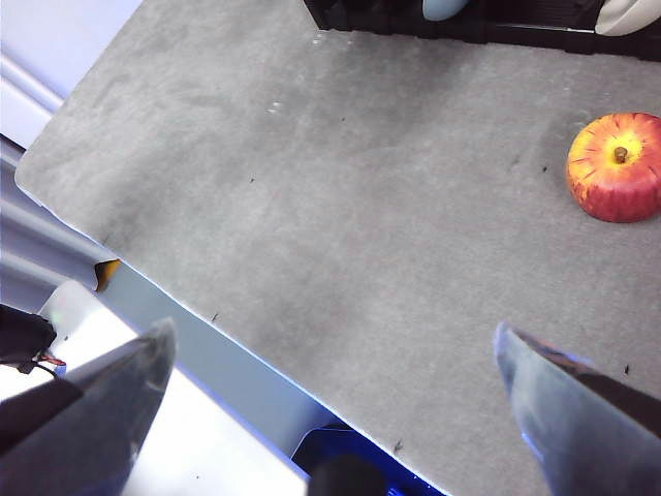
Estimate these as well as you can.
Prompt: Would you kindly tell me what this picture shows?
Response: A gripper's two jaws reach in over a grey surface with a red and yellow apple on the right and part of a black container holding pale items at the top.

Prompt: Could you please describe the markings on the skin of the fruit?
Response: The skin is red with yellow patches and streaks, brightest around the stem.

Prompt: Answer this for the image: the point @ [341, 197] closer to the camera than the apple @ [617, 168]?
Response: No.

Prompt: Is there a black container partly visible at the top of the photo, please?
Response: Yes, part of a black container can be seen at the top edge.

